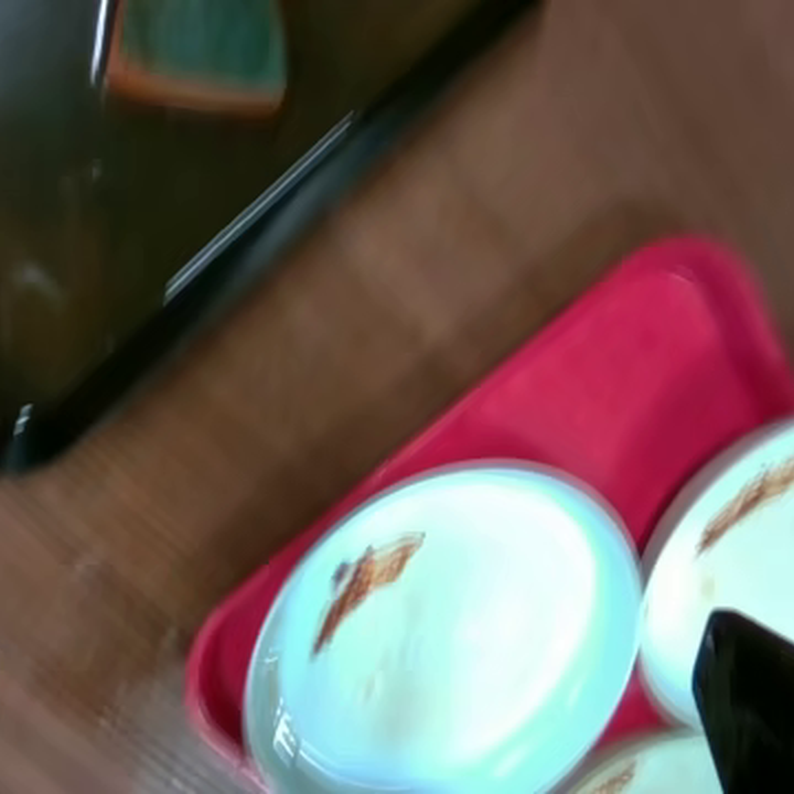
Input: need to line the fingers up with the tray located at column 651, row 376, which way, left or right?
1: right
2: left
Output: 1
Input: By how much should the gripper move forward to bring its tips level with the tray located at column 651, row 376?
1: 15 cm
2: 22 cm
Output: 2
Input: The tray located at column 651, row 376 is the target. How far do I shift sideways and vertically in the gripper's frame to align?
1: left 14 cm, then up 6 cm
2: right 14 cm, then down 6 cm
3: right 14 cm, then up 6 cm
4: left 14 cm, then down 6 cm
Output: 2
